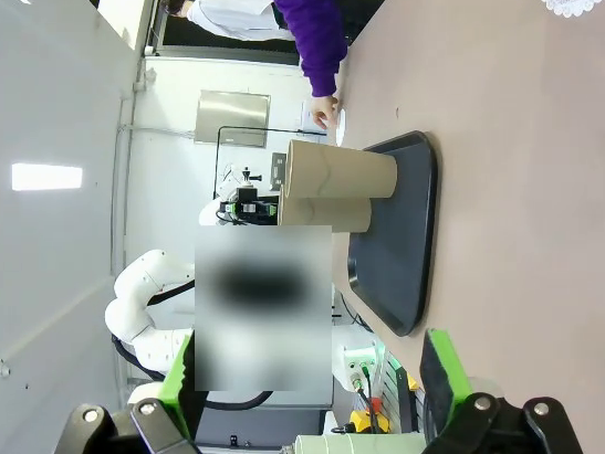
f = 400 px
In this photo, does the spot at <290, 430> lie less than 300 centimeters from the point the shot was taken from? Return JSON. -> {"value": false}
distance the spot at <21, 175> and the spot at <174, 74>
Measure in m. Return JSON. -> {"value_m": 2.415}
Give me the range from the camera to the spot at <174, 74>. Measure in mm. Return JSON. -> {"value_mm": 4169}
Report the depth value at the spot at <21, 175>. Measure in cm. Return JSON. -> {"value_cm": 223.3}
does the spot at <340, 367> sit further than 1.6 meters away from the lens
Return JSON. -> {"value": false}
